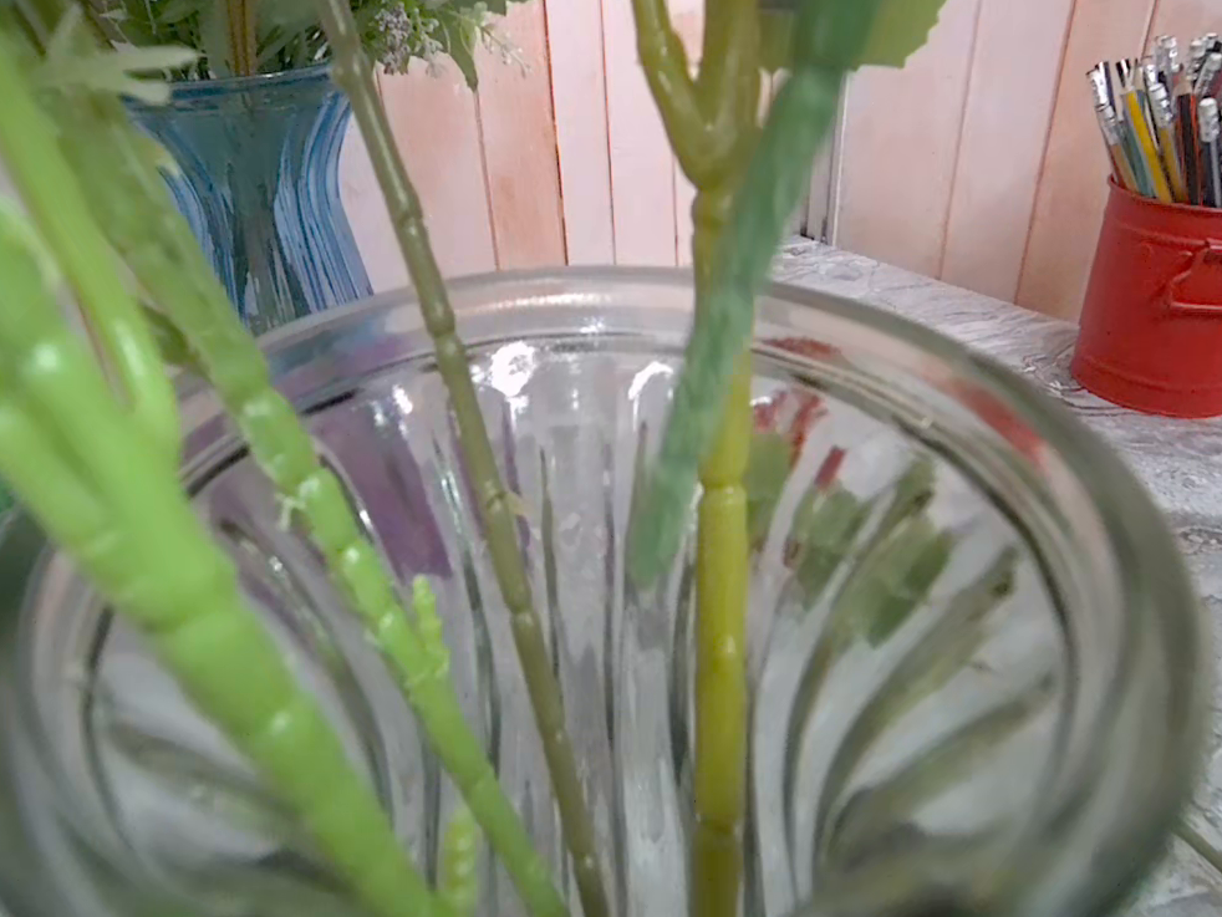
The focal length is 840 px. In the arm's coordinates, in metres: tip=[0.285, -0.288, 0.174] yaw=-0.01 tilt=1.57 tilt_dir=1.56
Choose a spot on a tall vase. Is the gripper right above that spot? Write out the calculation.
Tall vase: at (253, 133)
Going straight down, the gripper lands: below the image
Gap right in the image ≈ -0.112 m
Gap up in the image ≈ 0.224 m
Image right, in the arm's axes = (cos(yaw), sin(yaw)) = (cos(-0.01), sin(-0.01)) = (1.000, -0.010)
Image up, in the arm's axes = (-sin(yaw), cos(yaw)) = (0.010, 1.000)
Move = gap right · image right + gap up · image up = -0.112 · (1.000, -0.010) + 0.224 · (0.010, 1.000) = (-0.110, 0.225) m
Target = tip + move = (0.285, -0.288) + (-0.110, 0.225) = (0.175, -0.063) m
Distance to move = √((-0.110)² + 0.225²) = 0.250 m
Lined up (within 0.02 m)? 0.250 ≥ 0.02, so no
